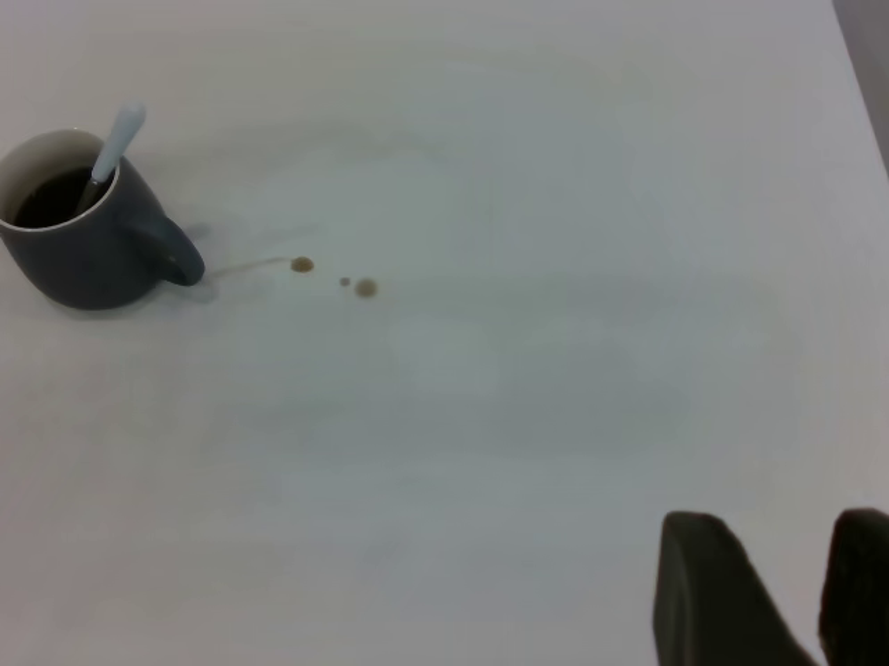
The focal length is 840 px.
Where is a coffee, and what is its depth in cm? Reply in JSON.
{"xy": [50, 204], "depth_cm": 53.2}
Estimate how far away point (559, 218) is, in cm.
59.4
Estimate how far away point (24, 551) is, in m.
0.481
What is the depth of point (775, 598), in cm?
46.1
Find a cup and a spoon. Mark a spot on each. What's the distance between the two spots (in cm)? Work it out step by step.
Cup: pixel (97, 260), depth: about 51.9 cm
Spoon: pixel (131, 117), depth: about 56.3 cm
Offset in the image plane: about 9.9 cm
Depth offset = 56.3 - 51.9 = 4.4 cm
Distance = sqrt(offset in the image plane^2 + depth offset^2) = sqrt(9.9^2 + 4.4^2) = 10.8 cm
